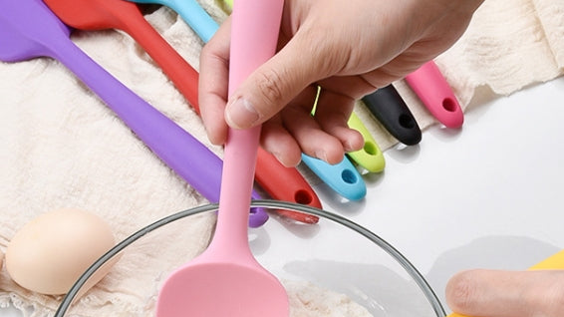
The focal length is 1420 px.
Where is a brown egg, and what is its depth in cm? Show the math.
Pixel: (58, 250)
Edges: (8, 271), (110, 227)
Span in the image = √((110 − 8)² + (271 − 227)²) = 111 px
Actual span ≈ 5.4 cm
Distance from the camera = focal length × actual span / span in the image = 1420 × 5.4 / 111 = 69.1 cm
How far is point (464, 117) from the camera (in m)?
0.80
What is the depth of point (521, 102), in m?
0.81
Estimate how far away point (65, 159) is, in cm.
74.5
